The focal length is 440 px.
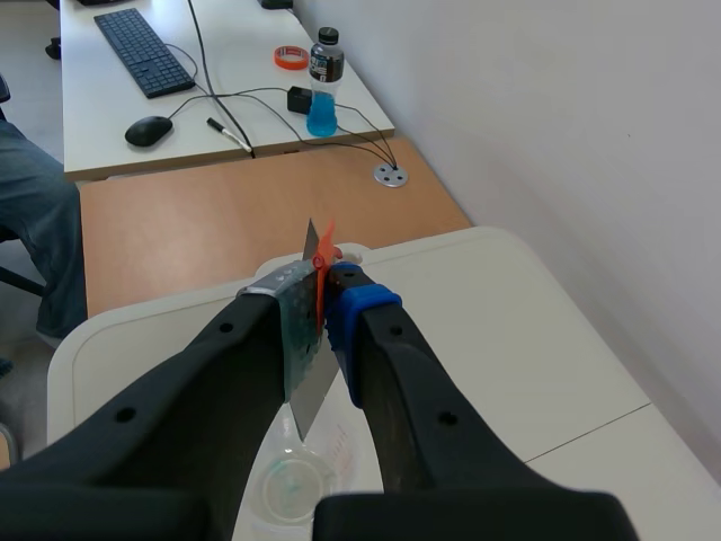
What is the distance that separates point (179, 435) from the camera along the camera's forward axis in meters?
0.068

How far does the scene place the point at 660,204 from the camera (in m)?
0.535

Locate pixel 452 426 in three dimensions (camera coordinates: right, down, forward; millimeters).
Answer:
(12, 23, 64)

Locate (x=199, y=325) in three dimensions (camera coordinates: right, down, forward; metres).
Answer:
(-0.165, 0.056, 0.433)

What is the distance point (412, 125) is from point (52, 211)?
90.1 cm

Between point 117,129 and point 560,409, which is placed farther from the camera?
point 117,129

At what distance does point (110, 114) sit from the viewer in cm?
92.7

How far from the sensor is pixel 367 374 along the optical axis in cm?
9.7

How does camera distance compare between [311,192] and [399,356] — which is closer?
[399,356]

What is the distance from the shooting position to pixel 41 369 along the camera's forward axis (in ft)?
4.190

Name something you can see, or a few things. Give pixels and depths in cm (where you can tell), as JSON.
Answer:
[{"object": "mouse", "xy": [148, 132], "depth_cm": 87.9}, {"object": "bottle", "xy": [323, 85], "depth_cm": 90.2}, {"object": "plate", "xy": [306, 389]}, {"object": "empty beaker", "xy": [295, 479]}, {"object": "keyboard", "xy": [150, 53], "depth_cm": 105.9}, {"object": "orange handle", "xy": [325, 251]}]

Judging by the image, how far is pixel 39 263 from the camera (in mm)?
1137

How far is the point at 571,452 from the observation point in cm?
41.0

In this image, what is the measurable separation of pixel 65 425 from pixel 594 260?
665 mm

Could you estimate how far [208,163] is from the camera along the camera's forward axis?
2.972 ft

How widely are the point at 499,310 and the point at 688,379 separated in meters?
0.281

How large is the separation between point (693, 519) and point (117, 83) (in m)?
1.234

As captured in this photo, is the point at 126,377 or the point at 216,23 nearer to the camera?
the point at 126,377
